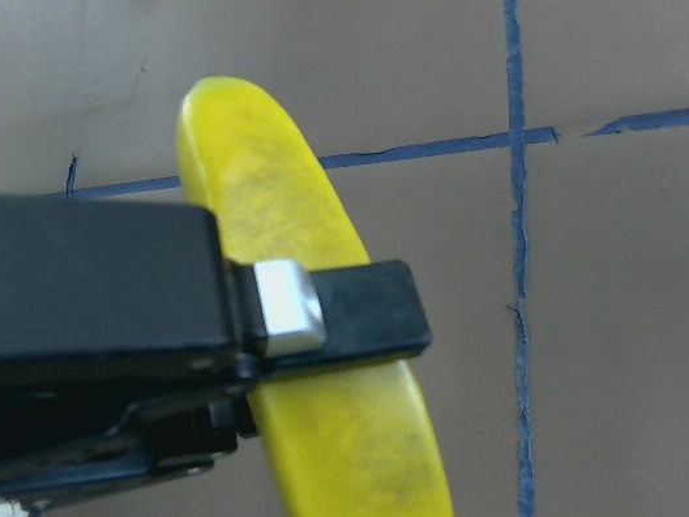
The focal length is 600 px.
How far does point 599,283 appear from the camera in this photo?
361 millimetres

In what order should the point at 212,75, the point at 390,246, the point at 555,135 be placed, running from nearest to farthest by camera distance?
the point at 555,135 → the point at 390,246 → the point at 212,75

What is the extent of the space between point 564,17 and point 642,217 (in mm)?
140

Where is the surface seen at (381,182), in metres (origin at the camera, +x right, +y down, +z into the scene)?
(0.026, -0.054, 0.427)

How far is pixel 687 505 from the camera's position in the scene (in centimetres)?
32.6

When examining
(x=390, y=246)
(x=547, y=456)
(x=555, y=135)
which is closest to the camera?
(x=547, y=456)

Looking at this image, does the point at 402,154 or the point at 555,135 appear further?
the point at 402,154

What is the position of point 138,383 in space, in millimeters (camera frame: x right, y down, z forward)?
(-36, 22, 103)

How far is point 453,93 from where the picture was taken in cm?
41.7

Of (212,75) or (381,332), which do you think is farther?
(212,75)

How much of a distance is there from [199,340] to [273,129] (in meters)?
0.069

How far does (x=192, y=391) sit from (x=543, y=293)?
30.1 cm

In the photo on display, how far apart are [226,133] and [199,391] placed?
6.4 centimetres

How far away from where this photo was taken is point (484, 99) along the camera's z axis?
0.407 m

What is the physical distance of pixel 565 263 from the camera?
37.0 centimetres

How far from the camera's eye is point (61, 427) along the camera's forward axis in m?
0.108

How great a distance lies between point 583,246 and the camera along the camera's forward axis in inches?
14.48

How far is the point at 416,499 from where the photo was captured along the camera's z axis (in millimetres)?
123

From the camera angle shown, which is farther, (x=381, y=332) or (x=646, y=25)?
(x=646, y=25)

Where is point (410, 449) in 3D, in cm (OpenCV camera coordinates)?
(1.4, 4.0, 12.6)

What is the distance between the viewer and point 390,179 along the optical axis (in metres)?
0.424

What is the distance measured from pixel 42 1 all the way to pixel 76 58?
0.312ft

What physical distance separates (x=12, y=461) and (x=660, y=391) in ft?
1.089
